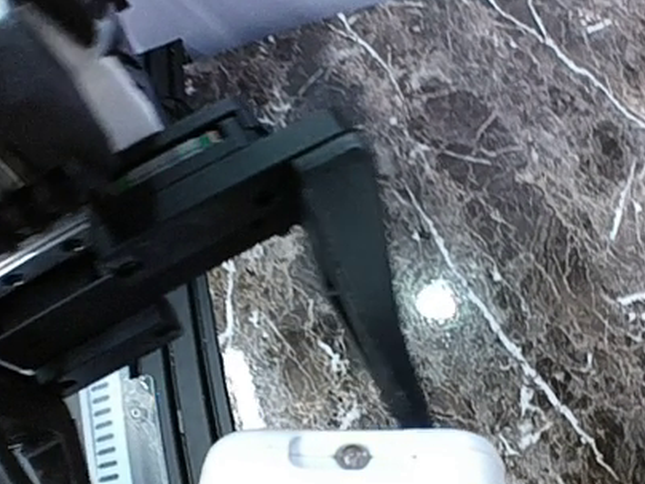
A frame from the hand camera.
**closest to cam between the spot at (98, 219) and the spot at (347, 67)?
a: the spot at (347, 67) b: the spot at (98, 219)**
b

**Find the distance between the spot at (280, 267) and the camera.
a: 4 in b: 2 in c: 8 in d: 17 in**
d

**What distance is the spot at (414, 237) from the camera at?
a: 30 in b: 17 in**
b

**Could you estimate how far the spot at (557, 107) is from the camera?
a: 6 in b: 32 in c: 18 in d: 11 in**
c

